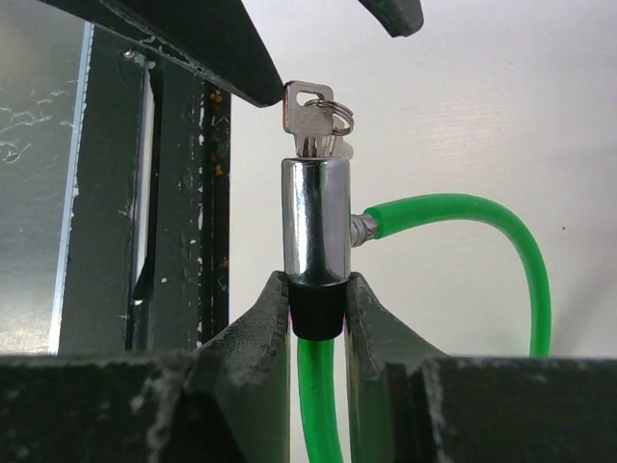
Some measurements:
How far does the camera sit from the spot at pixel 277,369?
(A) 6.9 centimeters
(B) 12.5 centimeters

(A)

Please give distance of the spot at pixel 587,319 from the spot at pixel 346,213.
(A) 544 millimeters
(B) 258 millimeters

(B)

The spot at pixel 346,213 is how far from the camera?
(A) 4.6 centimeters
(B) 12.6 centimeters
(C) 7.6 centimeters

(B)

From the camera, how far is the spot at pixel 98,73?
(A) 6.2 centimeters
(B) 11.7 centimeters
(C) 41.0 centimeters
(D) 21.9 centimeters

(C)

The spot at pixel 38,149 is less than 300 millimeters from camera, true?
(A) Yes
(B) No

(B)

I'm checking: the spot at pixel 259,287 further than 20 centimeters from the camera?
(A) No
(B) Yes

(B)

